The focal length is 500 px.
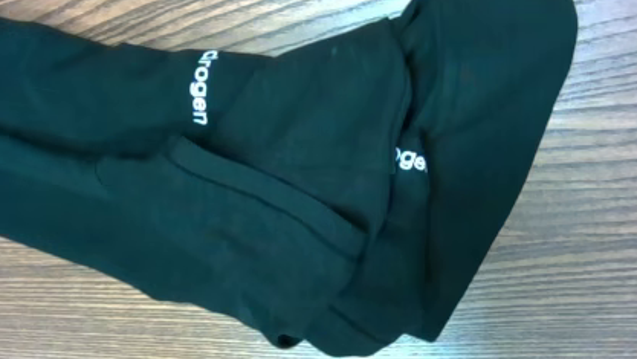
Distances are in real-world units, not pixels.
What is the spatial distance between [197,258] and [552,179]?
0.210m

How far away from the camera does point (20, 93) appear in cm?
33.2

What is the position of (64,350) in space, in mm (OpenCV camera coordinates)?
(-200, 135, 373)

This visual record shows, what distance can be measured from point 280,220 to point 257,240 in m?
0.020

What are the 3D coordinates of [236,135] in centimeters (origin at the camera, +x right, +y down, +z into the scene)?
(-4.8, -2.5, 28.6)

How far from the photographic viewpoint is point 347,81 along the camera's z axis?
0.260 m

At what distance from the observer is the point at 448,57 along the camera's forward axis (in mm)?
250

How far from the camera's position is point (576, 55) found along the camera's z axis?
0.263 meters

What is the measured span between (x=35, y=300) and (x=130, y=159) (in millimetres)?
166

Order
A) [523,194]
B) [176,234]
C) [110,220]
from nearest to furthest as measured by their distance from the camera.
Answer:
[523,194], [176,234], [110,220]

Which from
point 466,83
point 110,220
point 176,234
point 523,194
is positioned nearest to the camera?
point 466,83

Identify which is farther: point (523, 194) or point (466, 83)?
point (523, 194)

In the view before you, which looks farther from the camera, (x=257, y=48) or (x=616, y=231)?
(x=257, y=48)

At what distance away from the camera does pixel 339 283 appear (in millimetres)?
272

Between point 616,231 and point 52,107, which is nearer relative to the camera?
point 616,231

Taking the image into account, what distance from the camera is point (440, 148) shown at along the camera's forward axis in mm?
263

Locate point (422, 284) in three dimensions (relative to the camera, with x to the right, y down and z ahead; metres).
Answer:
(0.058, 0.059, 0.278)

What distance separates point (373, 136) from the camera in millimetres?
258

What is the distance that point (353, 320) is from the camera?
277 mm

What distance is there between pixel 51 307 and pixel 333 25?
0.299 metres

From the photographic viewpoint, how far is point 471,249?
0.273 metres

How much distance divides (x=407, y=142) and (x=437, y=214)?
43mm

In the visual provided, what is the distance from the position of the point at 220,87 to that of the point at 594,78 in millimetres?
200
